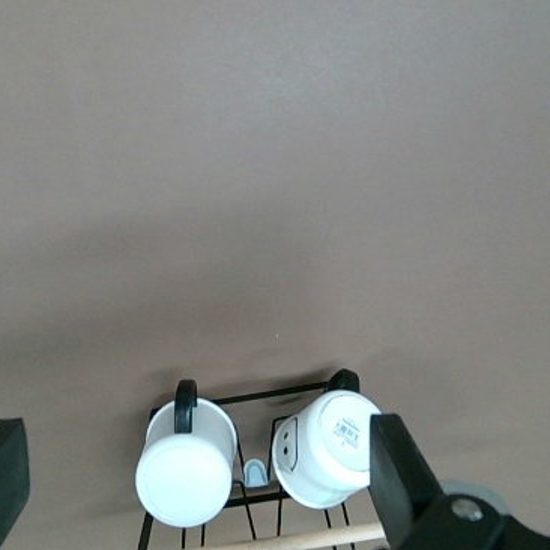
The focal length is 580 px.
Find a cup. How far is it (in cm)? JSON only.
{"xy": [182, 478], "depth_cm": 52.1}
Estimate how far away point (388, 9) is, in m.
0.604
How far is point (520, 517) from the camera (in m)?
0.692
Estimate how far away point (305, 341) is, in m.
0.656
